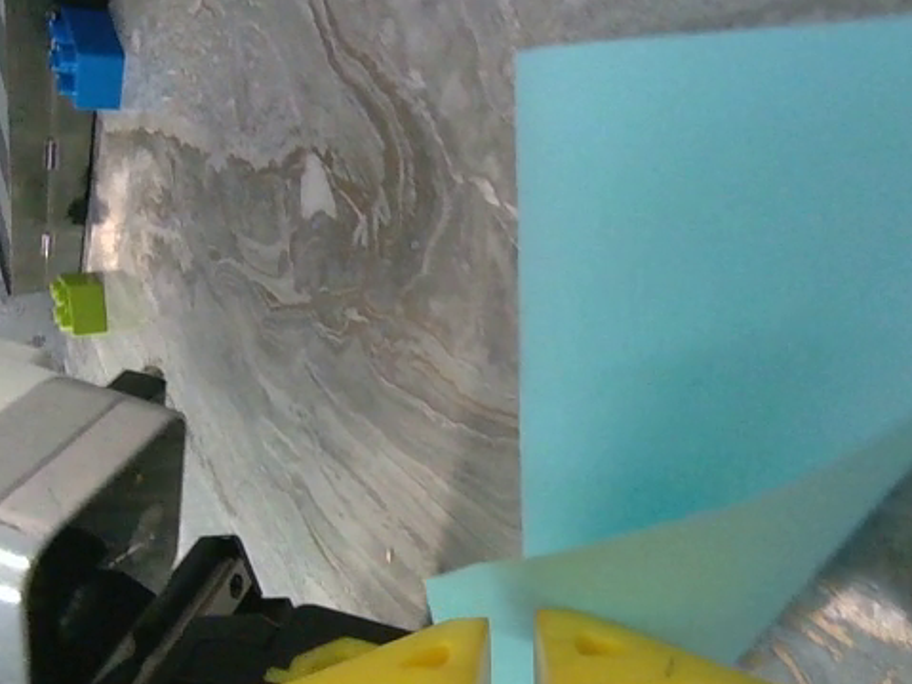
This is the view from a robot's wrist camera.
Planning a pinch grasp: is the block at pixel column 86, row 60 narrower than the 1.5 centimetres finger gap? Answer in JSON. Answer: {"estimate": false}
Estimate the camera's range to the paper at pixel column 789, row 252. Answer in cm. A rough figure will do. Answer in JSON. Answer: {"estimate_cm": 9}
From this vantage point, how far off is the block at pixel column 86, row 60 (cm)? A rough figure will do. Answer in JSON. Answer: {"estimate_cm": 33}
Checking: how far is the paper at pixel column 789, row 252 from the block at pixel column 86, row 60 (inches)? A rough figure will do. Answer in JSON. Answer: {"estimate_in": 14}
